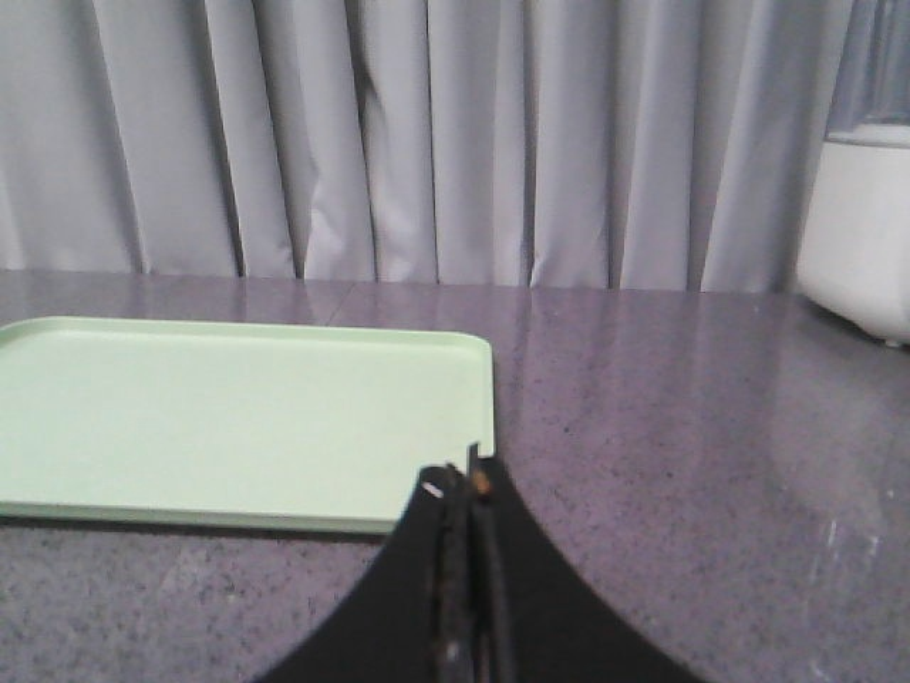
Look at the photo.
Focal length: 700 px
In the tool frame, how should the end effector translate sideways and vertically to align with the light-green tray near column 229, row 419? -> left 13.7cm, then down 12.8cm
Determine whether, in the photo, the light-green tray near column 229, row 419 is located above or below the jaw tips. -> above
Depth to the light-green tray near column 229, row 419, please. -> about 41.8cm
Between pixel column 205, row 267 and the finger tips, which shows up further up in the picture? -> pixel column 205, row 267
